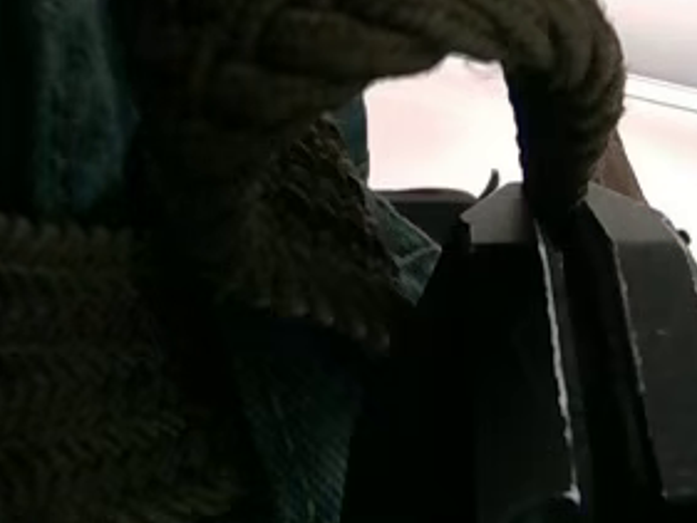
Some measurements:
Range to the point at (70, 256)? Measure in centimeters. Answer in JSON. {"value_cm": 8.7}
Find the depth of the point at (95, 169). Measure in centimeters. Answer in JSON. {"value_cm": 9.4}
quick check: the point at (341, 259) or the point at (194, 194) closer to cam? Answer in JSON. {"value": "point at (194, 194)"}
The point at (571, 234) is how far from the camera? Measure in centimeters. Answer in JSON. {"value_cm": 8.2}
Please report the distance between the lens and the point at (125, 390). Measure in centimeters. Answer in JSON. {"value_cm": 9.0}
How far back from the lens is the point at (284, 514)? Measure in centimeters. Answer in JSON. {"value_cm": 9.8}
